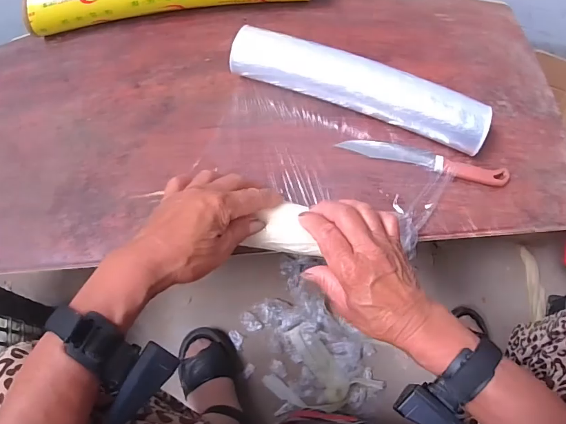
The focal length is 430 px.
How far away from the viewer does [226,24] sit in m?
0.542

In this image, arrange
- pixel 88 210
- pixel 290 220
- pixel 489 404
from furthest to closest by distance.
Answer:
pixel 88 210, pixel 290 220, pixel 489 404

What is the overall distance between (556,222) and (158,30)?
577mm

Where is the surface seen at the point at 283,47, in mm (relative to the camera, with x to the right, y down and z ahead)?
(0, -185, 450)

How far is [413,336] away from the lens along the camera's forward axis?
327mm

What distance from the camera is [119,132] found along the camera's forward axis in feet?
1.574

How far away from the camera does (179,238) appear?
0.313 meters

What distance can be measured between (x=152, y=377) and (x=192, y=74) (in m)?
0.370

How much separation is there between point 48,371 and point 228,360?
1.409 feet

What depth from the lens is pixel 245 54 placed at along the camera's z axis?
45.7cm

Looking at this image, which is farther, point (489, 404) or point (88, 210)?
point (88, 210)

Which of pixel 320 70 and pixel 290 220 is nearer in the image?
pixel 290 220

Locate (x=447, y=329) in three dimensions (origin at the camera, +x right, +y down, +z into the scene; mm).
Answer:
(136, 95, 322)

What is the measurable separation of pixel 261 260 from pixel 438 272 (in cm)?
31.3

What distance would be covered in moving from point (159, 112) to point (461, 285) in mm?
567

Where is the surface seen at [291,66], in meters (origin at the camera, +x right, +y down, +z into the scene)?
(0.009, -0.160, 0.445)

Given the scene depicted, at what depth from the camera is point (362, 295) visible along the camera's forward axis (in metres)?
0.337

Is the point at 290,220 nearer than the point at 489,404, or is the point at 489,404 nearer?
the point at 489,404

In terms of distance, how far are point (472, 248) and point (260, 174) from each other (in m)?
0.465

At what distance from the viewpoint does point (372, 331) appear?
0.343m

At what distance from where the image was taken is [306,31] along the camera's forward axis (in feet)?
1.729

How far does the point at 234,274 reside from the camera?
0.710 m

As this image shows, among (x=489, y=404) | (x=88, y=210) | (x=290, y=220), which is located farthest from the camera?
(x=88, y=210)
